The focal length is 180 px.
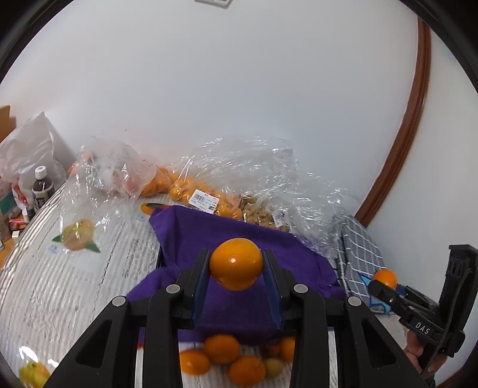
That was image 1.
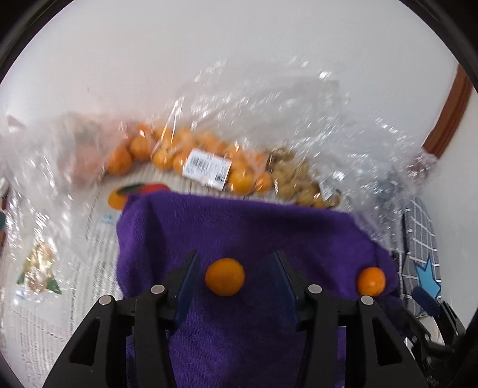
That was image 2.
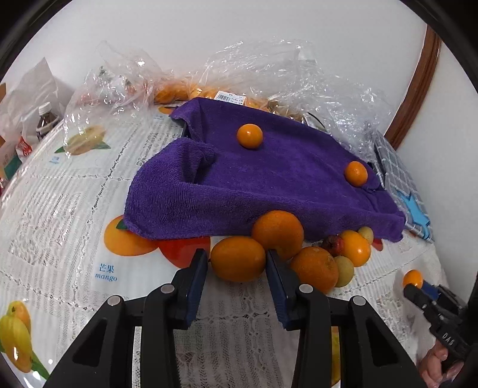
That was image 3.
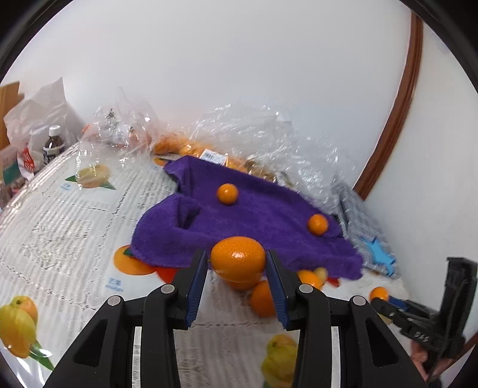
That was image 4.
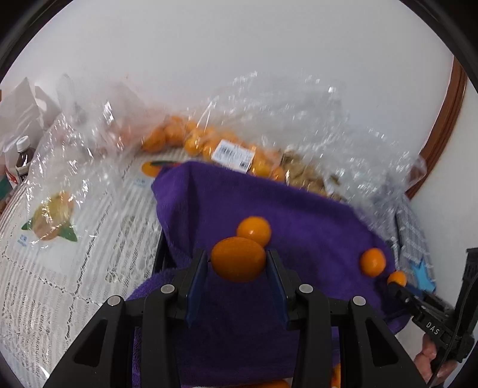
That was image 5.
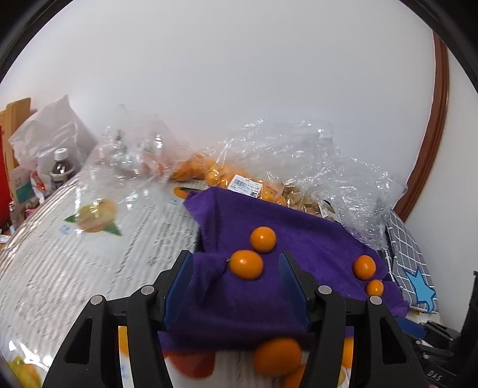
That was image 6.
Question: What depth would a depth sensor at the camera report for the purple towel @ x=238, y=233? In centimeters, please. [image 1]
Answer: approximately 35.0cm

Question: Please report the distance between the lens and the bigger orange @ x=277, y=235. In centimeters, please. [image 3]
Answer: approximately 12.3cm

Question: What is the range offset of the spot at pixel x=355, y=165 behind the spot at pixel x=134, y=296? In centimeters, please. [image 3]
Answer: approximately 15.9cm

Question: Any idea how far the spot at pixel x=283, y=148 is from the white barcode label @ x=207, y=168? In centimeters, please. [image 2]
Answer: approximately 11.7cm

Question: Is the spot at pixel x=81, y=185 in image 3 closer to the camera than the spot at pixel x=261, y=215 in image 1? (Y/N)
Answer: Y

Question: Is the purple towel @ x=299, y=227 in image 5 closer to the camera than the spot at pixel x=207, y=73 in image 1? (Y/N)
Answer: Y

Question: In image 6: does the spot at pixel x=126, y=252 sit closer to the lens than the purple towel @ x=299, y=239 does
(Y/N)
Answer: Y

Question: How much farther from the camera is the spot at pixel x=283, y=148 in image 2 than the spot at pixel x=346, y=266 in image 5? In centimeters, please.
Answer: 5.1cm

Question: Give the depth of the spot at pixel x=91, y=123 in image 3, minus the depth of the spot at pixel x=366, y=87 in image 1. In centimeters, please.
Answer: -21.8cm

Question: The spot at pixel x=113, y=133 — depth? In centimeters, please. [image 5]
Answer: approximately 16.7cm

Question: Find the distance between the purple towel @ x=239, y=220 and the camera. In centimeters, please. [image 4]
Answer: approximately 28.4cm

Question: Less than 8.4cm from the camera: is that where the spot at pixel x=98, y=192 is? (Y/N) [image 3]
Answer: N

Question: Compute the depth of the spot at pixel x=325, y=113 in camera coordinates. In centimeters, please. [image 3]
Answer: approximately 32.2cm

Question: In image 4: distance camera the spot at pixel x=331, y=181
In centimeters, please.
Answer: approximately 42.9cm

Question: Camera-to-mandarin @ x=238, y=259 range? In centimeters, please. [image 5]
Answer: approximately 10.7cm

